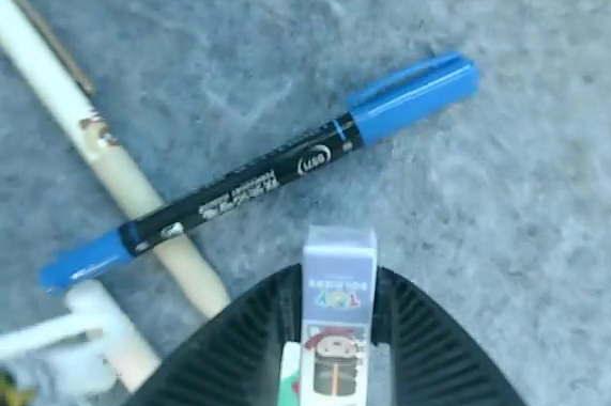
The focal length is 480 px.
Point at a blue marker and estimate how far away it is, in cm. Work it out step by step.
Pixel: (269, 172)
Endpoints: (40, 276), (473, 63)
Size in pixels = √((473 − 40)² + (276 − 63)²) = 483 px
True size ≈ 15.0 cm
Distance from the camera = focal length × true size / size in pixels = 480 × 15.0 / 483 = 14.9 cm
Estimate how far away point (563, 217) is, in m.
0.162
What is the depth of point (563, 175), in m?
0.161
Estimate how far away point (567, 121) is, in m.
0.159
